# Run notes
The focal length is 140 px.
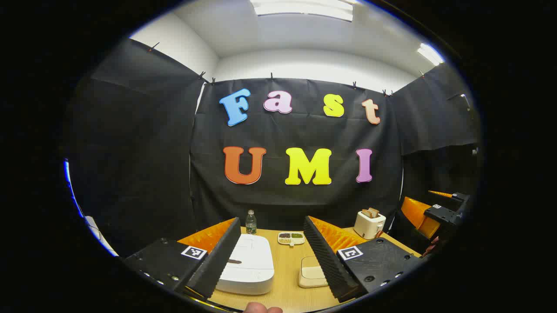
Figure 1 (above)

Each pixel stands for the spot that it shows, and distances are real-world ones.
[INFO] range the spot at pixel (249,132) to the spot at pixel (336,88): 0.879m
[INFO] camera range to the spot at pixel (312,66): 1.360m
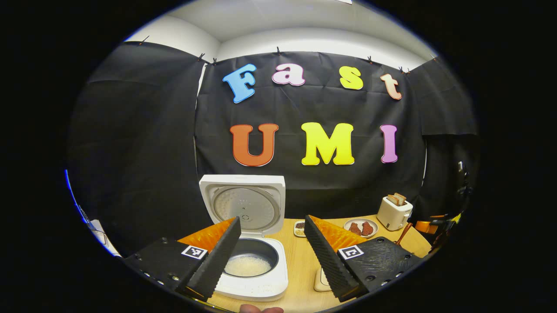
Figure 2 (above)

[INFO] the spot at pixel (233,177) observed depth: 0.336m
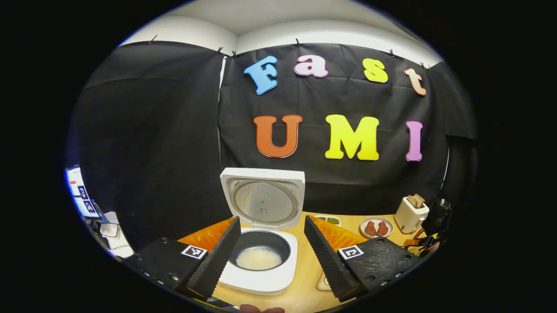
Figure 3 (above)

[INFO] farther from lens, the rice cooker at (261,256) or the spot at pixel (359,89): The spot at pixel (359,89)
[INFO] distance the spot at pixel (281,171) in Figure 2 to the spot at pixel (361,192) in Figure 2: 0.585m
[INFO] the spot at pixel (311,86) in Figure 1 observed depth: 1.034m
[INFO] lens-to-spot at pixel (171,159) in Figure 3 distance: 0.645m
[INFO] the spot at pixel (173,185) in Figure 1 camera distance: 0.752m
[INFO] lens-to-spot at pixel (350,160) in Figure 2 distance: 0.807m
